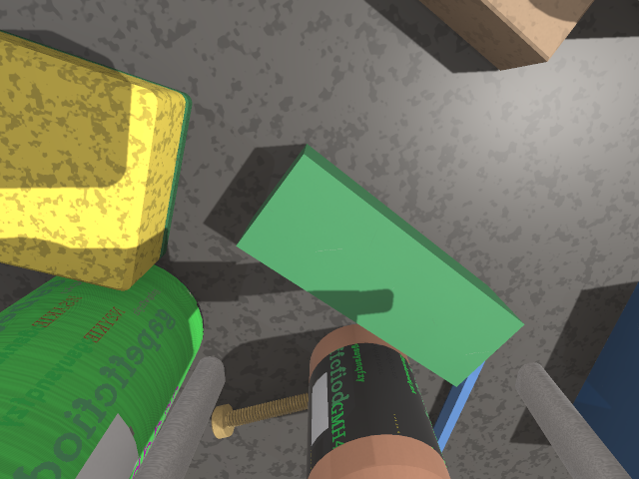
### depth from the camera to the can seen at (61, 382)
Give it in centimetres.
About 9.3 cm

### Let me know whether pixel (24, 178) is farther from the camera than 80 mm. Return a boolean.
True

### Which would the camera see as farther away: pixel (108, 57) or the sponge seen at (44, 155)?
Pixel (108, 57)

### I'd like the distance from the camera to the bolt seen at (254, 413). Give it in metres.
About 0.178 m

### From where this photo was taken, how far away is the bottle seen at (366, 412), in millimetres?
About 121 mm

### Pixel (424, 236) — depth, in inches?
About 6.0 in

